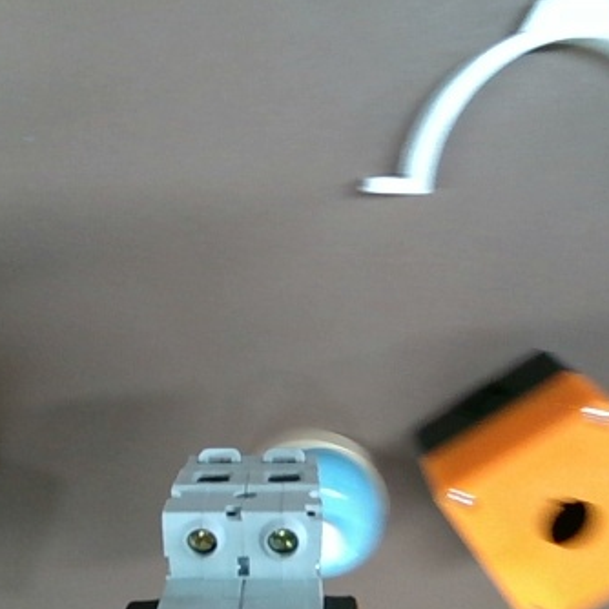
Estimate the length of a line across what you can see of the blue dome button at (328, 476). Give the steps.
Actual span ≈ 6.1 cm
Endpoints: (306, 431), (367, 557)
Span in the image = √((367 - 306)² + (557 - 431)²) = 140 px
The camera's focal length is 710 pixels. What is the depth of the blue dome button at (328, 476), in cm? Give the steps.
Depth = focal length × actual span / span in the image = 710 × 6.1 / 140 = 30.9 cm
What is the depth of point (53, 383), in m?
0.31
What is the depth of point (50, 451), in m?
0.33
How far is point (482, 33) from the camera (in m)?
0.27
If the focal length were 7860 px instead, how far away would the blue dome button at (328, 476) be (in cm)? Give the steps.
Depth = focal length × actual span / span in the image = 7860 × 6.1 / 140 = 342.5 cm
